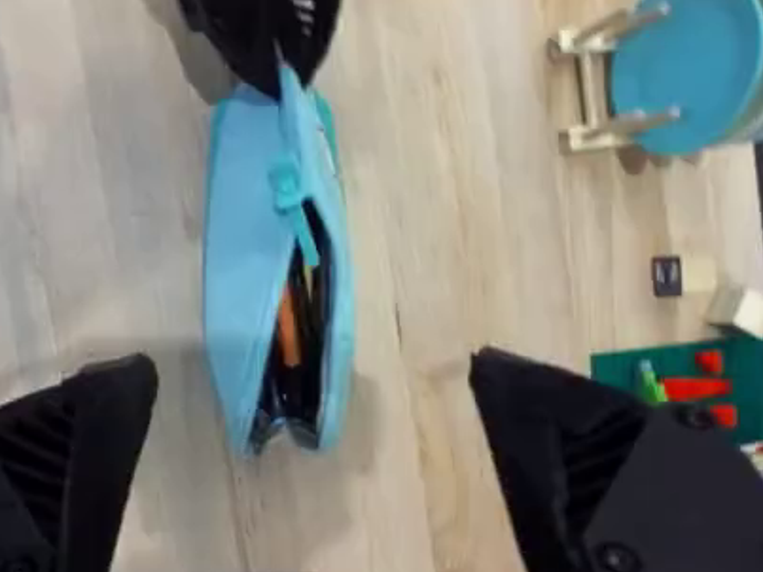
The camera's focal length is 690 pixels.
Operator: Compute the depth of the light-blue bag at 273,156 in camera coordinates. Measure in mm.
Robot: 382 millimetres
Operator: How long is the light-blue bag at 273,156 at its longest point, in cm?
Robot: 19.0 centimetres
